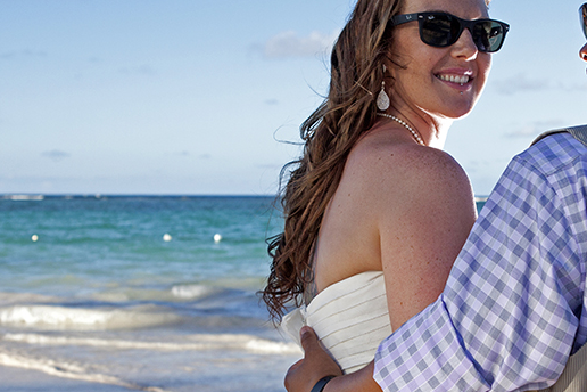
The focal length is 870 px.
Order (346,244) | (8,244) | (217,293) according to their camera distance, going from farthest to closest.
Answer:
1. (8,244)
2. (217,293)
3. (346,244)

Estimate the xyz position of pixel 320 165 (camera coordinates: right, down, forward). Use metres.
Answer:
(0.07, -0.07, 2.12)

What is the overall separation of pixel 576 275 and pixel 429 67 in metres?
0.96

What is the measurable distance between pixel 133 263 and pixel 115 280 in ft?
12.4

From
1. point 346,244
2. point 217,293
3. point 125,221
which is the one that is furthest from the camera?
point 125,221

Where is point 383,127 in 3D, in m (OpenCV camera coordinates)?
(0.22, -0.16, 2.08)

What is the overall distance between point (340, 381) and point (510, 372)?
0.52 m

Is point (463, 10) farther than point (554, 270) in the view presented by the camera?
Yes

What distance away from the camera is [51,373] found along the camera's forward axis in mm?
8520

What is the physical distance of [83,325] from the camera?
12.5 metres

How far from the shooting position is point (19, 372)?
851cm

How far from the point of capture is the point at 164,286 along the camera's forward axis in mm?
17007

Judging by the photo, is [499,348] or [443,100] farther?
[443,100]

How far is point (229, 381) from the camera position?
8216 mm

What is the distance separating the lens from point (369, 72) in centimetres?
215

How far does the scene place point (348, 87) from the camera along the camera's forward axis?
2205 mm

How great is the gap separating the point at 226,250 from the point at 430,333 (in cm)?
2491

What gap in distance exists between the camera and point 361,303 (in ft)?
6.16

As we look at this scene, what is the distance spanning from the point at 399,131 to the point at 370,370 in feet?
2.16

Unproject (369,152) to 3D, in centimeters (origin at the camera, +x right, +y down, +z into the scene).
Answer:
(17, -10, 194)

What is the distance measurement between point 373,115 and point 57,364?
24.8 feet

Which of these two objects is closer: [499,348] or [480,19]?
[499,348]

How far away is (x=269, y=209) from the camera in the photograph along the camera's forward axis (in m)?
2.57
